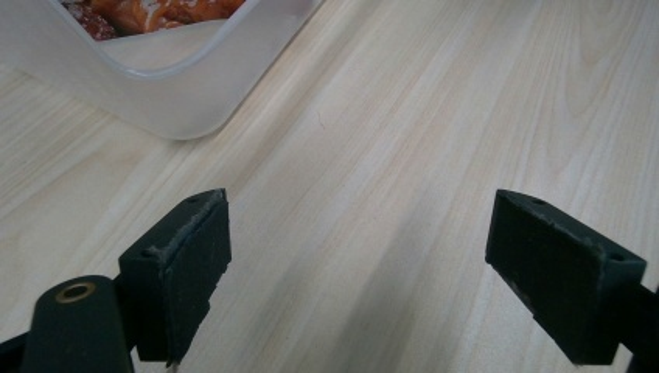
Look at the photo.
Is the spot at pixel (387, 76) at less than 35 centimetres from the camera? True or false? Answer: true
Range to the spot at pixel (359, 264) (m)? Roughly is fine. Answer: 0.13 metres
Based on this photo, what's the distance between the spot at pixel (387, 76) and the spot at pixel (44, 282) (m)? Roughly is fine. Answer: 0.18 metres
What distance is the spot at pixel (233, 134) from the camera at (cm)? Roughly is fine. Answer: 16 centimetres
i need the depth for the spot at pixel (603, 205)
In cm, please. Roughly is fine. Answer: 15 centimetres
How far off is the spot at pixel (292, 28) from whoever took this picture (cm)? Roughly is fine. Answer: 18 centimetres
